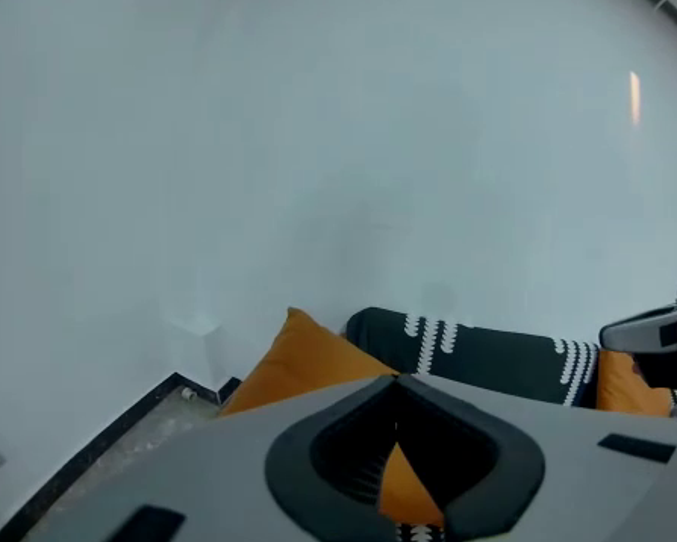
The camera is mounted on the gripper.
Operator: Estimate depth: the surface at 545,90. [centimeters]
Robot: 46.1 cm.
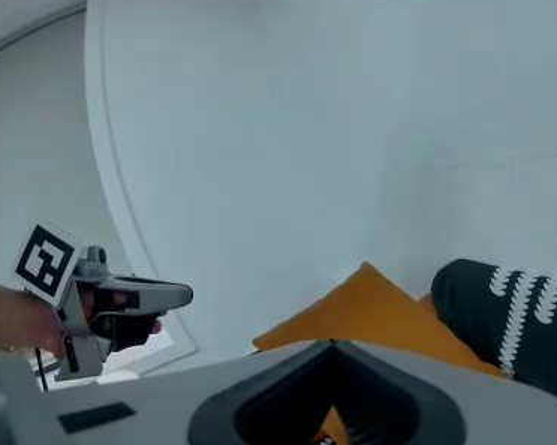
Operator: Estimate depth: the large cushion at 361,307. [centimeters]
Robot: 50.7 cm.
